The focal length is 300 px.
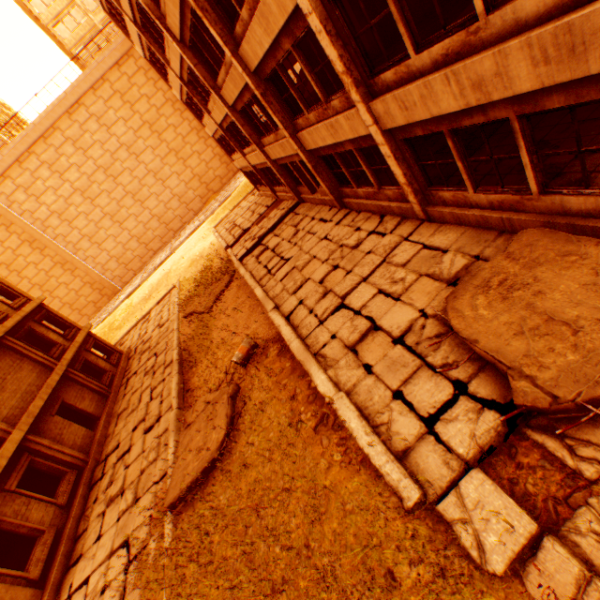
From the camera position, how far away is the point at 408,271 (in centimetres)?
756

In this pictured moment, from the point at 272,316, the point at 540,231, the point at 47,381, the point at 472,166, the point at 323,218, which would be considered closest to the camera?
the point at 540,231

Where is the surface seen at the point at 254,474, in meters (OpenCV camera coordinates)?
(-0.95, 3.66, 6.27)

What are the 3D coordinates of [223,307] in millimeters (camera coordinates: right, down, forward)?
(-3966, 414, 15570)

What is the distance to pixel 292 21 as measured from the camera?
6863mm

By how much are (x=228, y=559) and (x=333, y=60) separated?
33.5 ft

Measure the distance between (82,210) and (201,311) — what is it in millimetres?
33022

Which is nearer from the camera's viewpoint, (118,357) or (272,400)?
(272,400)

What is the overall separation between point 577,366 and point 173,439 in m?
10.8

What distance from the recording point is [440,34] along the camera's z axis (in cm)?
468

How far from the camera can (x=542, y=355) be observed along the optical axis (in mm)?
4055

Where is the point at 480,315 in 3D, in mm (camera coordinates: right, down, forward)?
(2998, 257, 4984)

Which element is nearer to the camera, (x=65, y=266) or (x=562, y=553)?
(x=562, y=553)

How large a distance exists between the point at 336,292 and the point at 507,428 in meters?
5.44

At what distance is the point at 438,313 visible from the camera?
5.61 metres

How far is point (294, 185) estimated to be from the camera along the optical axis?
54.6 ft

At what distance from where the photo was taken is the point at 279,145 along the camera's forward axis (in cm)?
1326

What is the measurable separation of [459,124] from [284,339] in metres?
6.88

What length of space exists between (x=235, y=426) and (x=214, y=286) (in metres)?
11.7

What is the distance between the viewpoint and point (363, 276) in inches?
343

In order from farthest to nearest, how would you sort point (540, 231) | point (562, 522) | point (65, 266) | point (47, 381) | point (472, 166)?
1. point (65, 266)
2. point (47, 381)
3. point (472, 166)
4. point (540, 231)
5. point (562, 522)

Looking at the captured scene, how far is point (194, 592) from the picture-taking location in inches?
224

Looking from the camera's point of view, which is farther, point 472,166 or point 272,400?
point 472,166
